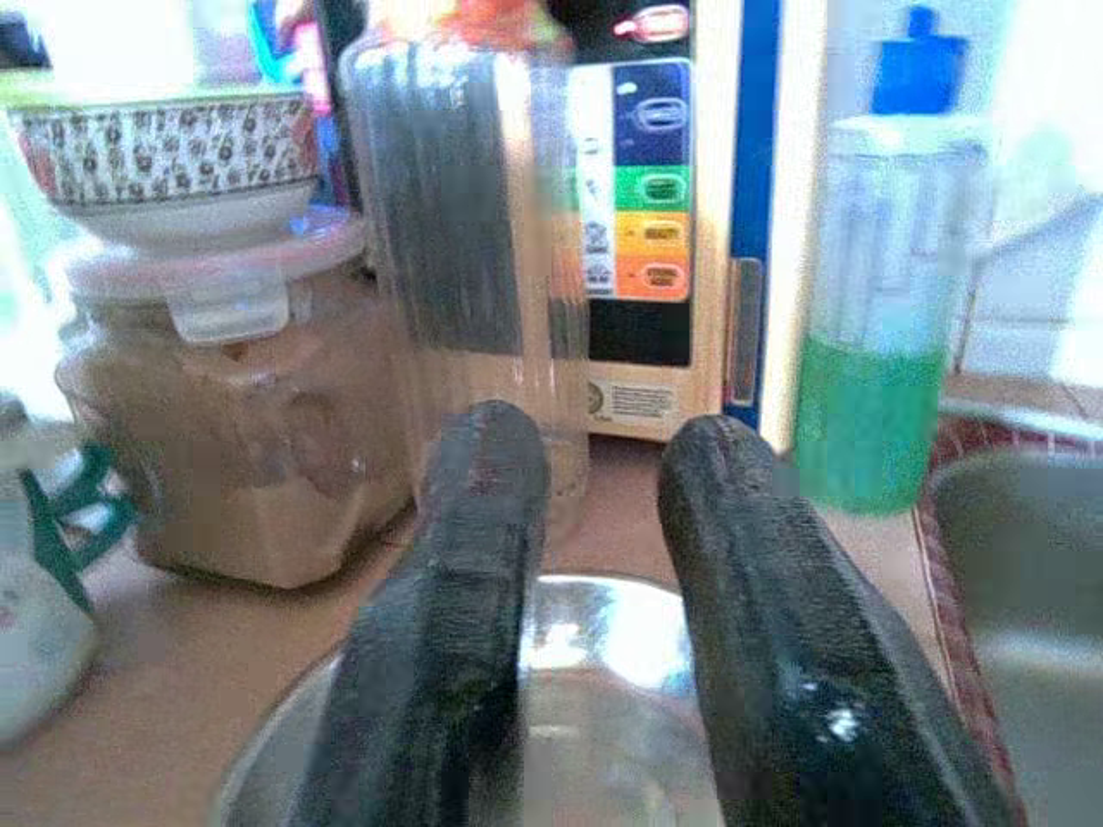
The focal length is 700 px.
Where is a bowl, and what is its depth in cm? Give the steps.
Pixel: (197, 164)
Opposite edges: (161, 99), (165, 244)
Apparent size = sqrt((165 - 161)^2 + (244 - 99)^2) = 145 px
Physical size ≈ 4.5 cm
Distance = focal length * physical size / apparent size = 700 * 4.5 / 145 = 21.7 cm
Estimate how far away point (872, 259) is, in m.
0.28
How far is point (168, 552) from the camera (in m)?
0.29
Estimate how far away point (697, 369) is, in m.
0.33
